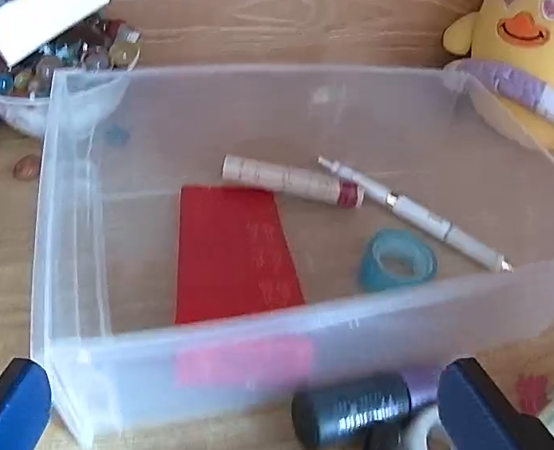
Seen from the camera, of the spot at pixel (192,424) and the spot at pixel (150,369) the further one is the spot at pixel (192,424).
The distance separating the spot at pixel (429,404) and the spot at pixel (452,8) is roughly 36.9 centimetres.
Comparing the spot at pixel (452,8) and the spot at pixel (155,185), the more distant object is the spot at pixel (452,8).
